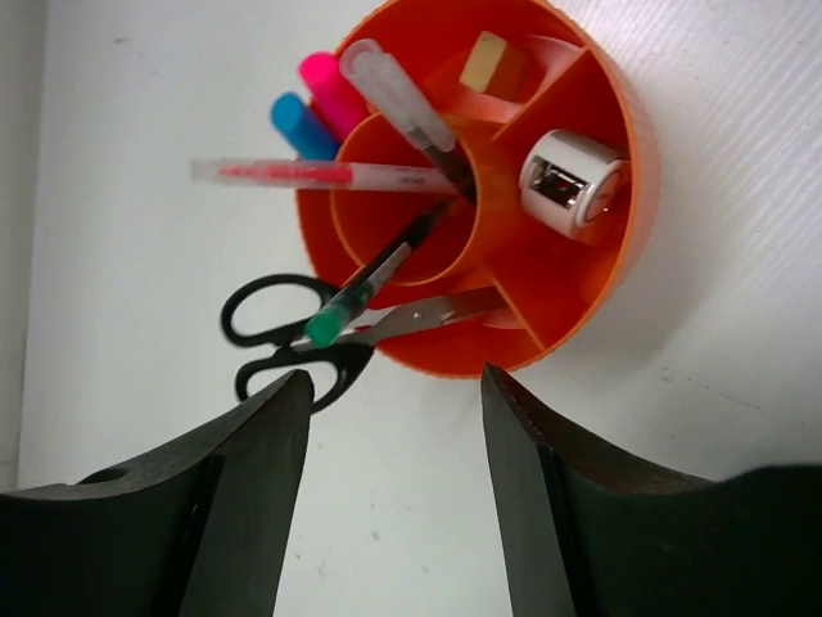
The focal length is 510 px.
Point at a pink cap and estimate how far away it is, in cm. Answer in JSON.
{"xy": [341, 103], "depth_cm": 19.4}
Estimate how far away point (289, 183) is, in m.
0.17
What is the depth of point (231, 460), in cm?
8.5
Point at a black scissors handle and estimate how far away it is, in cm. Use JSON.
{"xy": [349, 359], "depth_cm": 22.3}
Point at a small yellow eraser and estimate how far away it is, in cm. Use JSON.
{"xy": [495, 67], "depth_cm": 20.0}
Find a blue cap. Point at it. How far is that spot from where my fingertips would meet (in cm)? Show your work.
Where the fingertips would meet: pixel (395, 378), depth ≈ 14.9 cm
Blue cap: pixel (296, 121), depth ≈ 19.6 cm
Ahead = object depth - fingertip depth = 19.6 - 14.9 = 4.7 cm
Right of the fingertips ≈ -4.0 cm
Down from the fingertips ≈ -9.3 cm
Total distance = sqrt(ahead^2 + right^2 + down^2) = sqrt(4.7^2 + (-4.0)^2 + (-9.3)^2) = 11.2 cm
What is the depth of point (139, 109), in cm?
43.1
